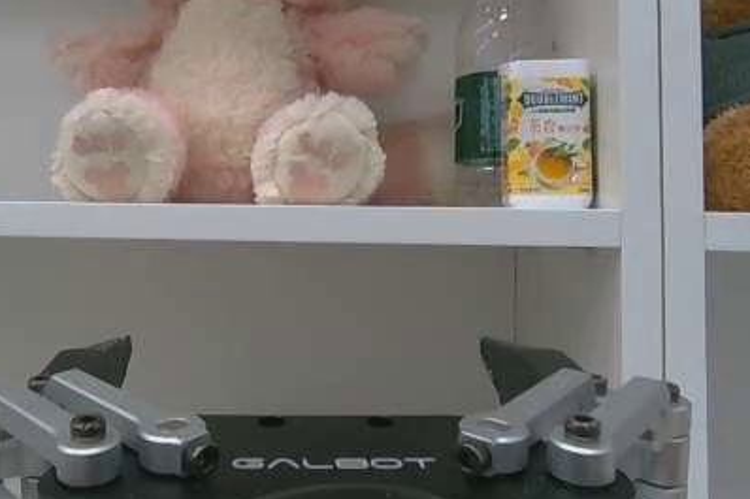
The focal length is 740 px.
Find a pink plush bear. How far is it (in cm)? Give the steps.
Position in the image: (225, 100)
Edges: (96, 34), (422, 37)
Size in the image = sqrt((422 - 96)**2 + (37 - 34)**2) = 326 px
Physical size ~ 21.8 cm
Depth = focal length * physical size / size in the image = 740 * 21.8 / 326 = 49.5 cm
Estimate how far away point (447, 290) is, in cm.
58.9
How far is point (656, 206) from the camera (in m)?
0.35
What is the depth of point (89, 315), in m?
0.62
